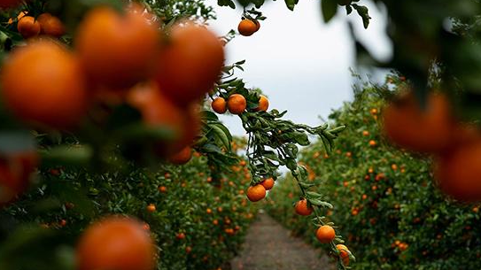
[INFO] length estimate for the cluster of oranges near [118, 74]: 14 cm.
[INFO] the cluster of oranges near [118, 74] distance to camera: 54 cm.
